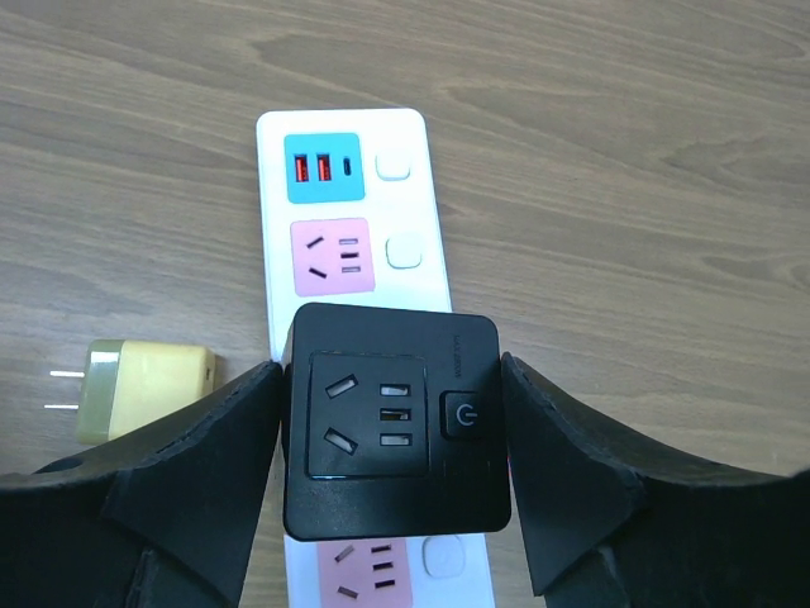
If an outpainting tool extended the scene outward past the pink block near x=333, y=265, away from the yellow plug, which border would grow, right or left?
right
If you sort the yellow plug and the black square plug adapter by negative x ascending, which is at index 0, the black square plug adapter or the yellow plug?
the black square plug adapter
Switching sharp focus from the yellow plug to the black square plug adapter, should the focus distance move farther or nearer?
nearer
